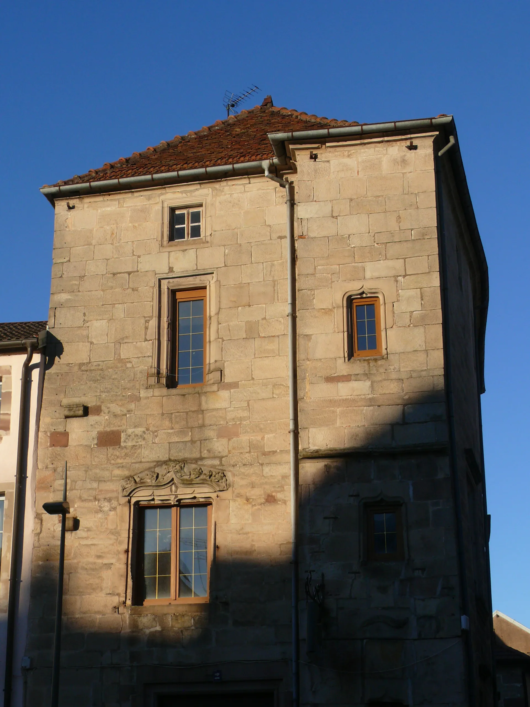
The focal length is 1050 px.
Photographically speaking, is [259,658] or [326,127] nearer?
[259,658]

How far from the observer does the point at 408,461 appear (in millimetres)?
16109

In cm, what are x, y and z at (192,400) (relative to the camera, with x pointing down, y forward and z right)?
(79, 1766, -122)

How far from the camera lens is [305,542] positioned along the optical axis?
1603cm

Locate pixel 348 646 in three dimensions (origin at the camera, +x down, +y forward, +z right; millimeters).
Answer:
(4300, 15352, 1223)

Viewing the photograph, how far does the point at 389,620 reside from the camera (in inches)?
603

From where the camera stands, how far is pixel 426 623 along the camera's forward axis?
49.8 feet

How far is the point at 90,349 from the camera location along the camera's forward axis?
18453 millimetres

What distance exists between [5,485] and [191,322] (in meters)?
4.25

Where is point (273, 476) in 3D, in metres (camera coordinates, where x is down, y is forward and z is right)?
(1.99, 16.88, 0.14)

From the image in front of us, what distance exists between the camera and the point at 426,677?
14938mm

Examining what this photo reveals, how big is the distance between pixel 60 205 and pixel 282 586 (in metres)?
8.41

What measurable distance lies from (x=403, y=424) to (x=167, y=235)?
582 cm

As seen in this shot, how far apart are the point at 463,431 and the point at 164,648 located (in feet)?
20.6

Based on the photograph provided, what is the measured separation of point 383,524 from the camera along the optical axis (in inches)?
630

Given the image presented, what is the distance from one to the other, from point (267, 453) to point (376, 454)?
1877 millimetres

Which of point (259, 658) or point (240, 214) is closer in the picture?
point (259, 658)

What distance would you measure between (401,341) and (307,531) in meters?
3.38

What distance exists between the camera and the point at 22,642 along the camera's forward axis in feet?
55.4

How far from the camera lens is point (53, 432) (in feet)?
59.1
